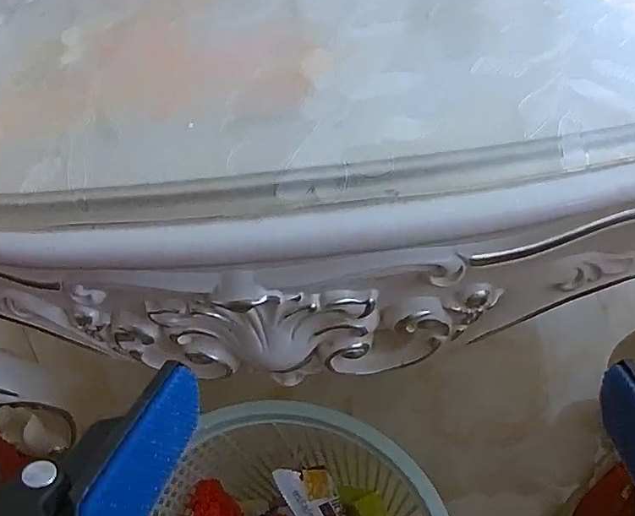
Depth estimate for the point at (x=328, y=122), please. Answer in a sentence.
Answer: The photo places the point at (x=328, y=122) at a depth of 7.0 inches.
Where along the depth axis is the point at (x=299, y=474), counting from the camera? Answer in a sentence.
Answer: Seen from the camera, the point at (x=299, y=474) lies at a depth of 15.7 inches.
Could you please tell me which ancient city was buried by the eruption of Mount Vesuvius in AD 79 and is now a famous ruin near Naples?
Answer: That city was Pompeii.
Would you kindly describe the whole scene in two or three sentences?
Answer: A pale, glossy tabletop fills the upper part of the view, with a white edge carved in scrolls and trimmed in silver. Below it, a round, pale green basket holds a few items, including something red and a wrapper. Blue gripper fingers show at the lower left and right edge, above a beige floor.
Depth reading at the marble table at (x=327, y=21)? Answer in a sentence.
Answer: The camera is separated from the marble table at (x=327, y=21) by 8.7 inches.
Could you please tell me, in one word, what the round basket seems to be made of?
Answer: Plastic
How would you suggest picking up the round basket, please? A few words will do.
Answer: Grip the rim, keeping it upright.
